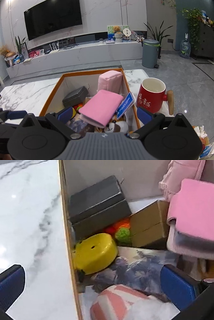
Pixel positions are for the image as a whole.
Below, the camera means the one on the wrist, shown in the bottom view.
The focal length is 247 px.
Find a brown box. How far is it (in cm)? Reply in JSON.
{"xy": [150, 225], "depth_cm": 26.9}
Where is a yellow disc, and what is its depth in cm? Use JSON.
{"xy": [95, 253], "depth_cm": 27.6}
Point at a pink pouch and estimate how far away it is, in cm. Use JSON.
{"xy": [188, 161], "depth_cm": 26.9}
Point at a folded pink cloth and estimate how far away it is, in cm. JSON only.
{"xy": [202, 215], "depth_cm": 22.4}
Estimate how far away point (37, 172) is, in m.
0.483
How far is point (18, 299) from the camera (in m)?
0.281
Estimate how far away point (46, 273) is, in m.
0.309
